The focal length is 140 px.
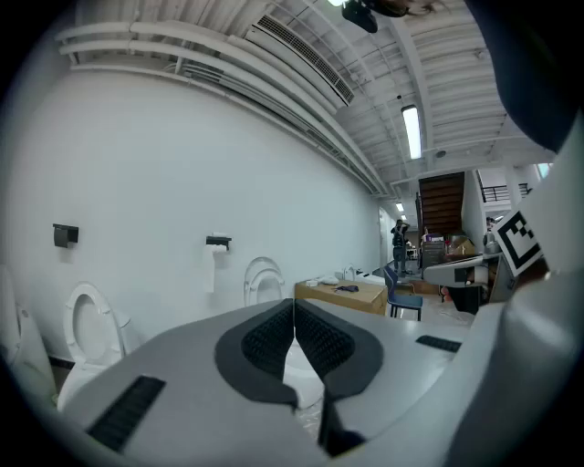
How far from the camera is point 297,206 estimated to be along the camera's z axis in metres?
1.553

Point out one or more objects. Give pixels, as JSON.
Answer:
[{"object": "raised seat", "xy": [261, 281]}]

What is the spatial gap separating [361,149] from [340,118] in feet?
2.760

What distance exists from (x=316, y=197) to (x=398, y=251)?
3.405 m

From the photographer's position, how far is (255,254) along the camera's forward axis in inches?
46.16

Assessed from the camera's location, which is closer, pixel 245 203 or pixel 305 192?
pixel 245 203

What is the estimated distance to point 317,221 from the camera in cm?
176.6

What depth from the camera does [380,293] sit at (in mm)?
1037

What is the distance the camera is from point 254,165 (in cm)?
120.9

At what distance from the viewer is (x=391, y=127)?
1.590 meters

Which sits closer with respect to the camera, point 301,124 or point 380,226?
point 301,124

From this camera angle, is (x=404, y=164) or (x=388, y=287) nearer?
(x=388, y=287)

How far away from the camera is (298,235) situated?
1536mm

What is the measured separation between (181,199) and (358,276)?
2587mm

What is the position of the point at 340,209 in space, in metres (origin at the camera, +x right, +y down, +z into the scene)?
(0.810, -0.422, 2.215)

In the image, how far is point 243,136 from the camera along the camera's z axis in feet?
3.728

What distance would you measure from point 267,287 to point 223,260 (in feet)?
1.324

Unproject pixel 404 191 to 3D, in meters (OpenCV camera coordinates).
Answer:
(3.376, -1.282, 3.385)
